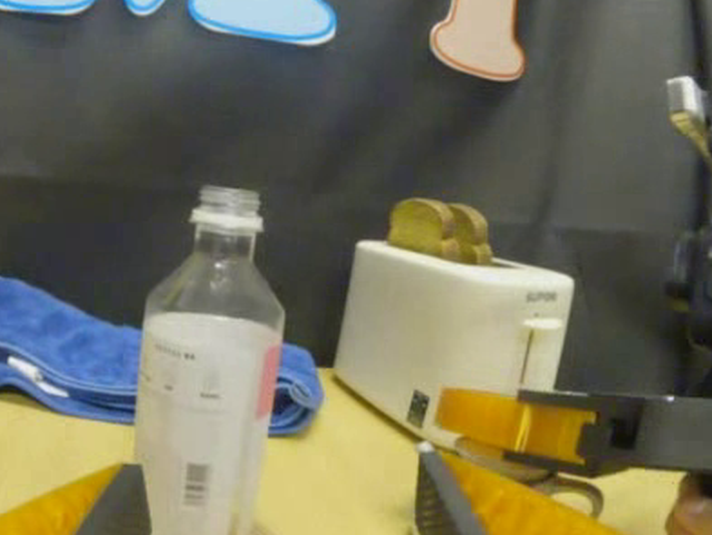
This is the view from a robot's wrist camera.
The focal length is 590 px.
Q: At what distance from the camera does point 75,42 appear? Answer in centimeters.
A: 49.8 centimeters
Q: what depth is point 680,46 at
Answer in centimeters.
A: 71.8 centimeters
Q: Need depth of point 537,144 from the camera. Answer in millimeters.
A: 654 millimeters
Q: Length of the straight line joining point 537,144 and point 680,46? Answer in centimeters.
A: 35.3 centimeters
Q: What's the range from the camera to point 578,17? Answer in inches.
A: 26.1 inches
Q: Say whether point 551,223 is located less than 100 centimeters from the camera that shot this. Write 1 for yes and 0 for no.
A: 1
